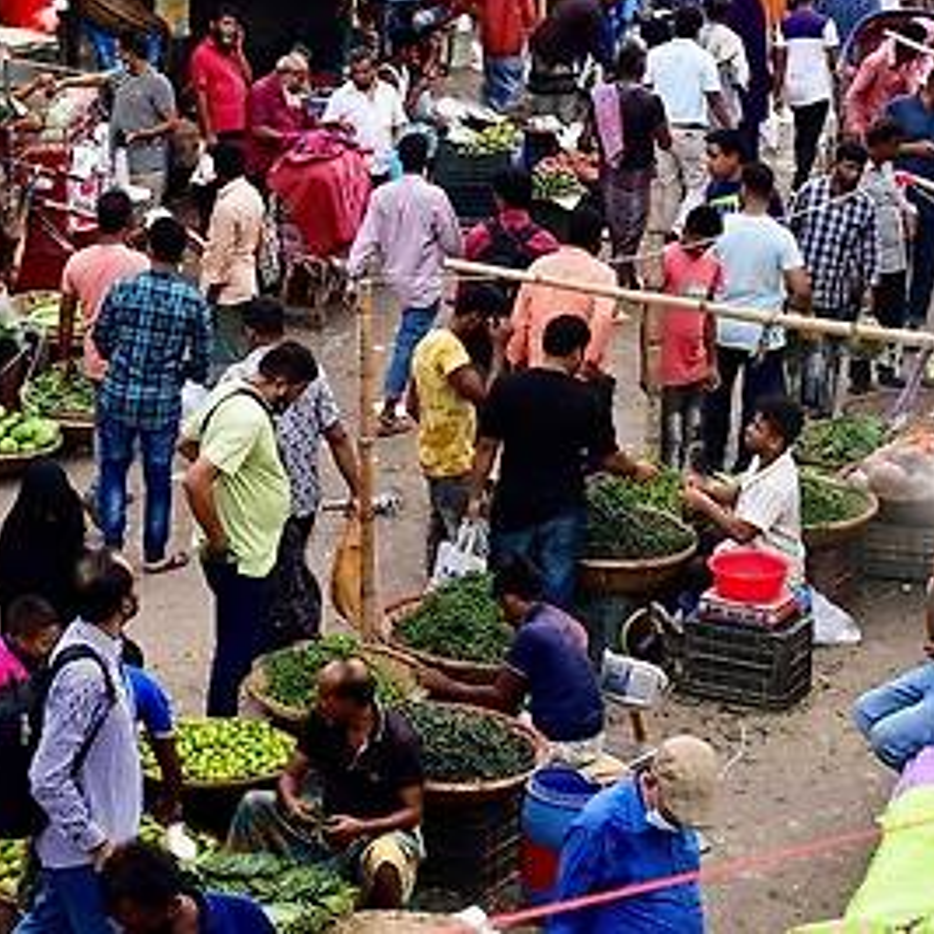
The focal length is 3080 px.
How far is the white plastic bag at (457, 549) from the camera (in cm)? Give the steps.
Edge pixels: (483, 518), (428, 590)
True span ≈ 34.5 cm
Span in the image = √((483 - 428)² + (590 - 518)²) = 91 px
Distance from the camera = focal length × true span / span in the image = 3080 × 34.5 / 91 = 1167.7 cm
